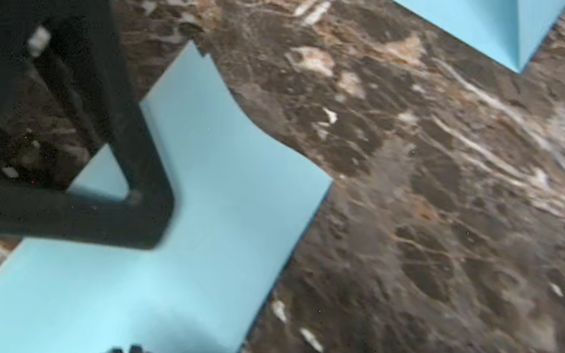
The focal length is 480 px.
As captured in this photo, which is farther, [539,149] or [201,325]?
[539,149]

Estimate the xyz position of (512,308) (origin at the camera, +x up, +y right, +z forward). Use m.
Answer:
(-0.031, 0.057, 0.163)

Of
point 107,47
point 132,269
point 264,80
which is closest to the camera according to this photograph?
point 107,47

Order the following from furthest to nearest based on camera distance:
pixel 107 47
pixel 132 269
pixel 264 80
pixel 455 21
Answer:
pixel 455 21, pixel 264 80, pixel 132 269, pixel 107 47

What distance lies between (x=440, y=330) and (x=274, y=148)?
61 mm

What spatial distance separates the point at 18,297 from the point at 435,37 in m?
0.171

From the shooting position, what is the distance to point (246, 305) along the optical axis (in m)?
0.139

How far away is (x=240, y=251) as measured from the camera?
0.473 ft

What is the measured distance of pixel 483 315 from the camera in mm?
160

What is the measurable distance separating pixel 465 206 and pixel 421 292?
0.032m

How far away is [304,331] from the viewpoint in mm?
142

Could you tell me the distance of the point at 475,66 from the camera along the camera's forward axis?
20.4 centimetres

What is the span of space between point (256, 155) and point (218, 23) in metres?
0.055

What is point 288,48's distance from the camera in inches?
7.32

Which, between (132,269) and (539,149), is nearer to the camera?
(132,269)

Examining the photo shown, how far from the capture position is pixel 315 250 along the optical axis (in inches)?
6.04

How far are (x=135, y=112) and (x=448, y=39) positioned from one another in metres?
0.141

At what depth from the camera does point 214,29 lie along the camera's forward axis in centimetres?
18.1

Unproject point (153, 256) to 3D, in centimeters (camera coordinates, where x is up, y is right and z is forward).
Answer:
(-2.1, -3.5, 13.3)

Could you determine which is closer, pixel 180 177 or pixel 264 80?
pixel 180 177

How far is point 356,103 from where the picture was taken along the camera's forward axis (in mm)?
182

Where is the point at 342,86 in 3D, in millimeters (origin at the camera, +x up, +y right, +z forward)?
(30, 19, 184)

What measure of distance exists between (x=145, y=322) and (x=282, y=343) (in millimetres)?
35
